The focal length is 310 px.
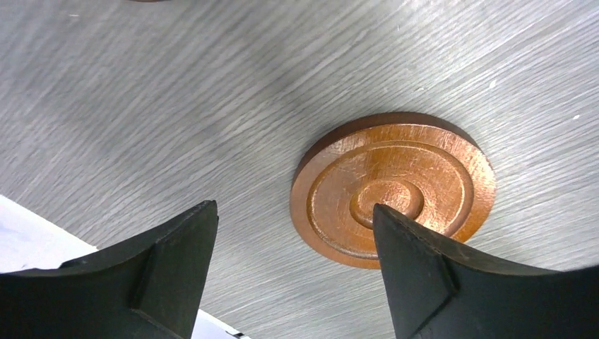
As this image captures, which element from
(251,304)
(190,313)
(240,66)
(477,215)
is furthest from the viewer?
(251,304)

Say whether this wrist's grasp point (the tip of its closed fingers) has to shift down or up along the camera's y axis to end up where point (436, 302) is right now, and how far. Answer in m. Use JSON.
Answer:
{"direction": "down", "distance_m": 0.017}

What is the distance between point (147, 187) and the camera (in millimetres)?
184

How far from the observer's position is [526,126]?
5.71 inches

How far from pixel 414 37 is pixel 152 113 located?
127mm

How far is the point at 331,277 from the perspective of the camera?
0.757 feet

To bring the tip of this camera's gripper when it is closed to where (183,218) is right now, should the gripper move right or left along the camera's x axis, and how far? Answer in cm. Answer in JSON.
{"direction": "left", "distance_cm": 4.2}

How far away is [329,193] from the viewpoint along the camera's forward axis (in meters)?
0.166

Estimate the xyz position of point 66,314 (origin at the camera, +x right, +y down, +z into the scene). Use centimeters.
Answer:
(-4.3, 2.6, 5.5)

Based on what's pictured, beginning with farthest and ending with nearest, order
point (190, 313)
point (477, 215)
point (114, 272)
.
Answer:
point (477, 215) → point (190, 313) → point (114, 272)

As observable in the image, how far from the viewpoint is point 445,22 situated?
12.0 cm

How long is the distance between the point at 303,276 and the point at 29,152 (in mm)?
192

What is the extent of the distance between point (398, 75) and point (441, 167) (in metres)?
0.052

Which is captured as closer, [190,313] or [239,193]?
[190,313]

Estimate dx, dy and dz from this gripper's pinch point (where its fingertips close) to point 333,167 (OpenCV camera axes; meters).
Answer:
(0.020, -0.020, 0.006)

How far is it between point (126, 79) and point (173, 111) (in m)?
0.025

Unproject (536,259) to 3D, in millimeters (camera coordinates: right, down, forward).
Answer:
(161, 60, 204)

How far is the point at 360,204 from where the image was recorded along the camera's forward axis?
172 mm

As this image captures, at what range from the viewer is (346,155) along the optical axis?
5.92 inches

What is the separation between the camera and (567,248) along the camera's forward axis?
19.5cm

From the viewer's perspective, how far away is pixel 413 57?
12.8cm

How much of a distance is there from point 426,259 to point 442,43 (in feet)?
0.293

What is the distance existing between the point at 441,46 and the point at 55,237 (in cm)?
30.6

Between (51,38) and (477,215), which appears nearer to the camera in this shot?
(51,38)

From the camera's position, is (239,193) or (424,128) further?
(239,193)

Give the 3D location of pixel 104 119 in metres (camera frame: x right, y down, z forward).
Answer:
(-0.101, -0.027, 0.156)

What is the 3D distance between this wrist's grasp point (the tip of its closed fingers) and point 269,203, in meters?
0.040
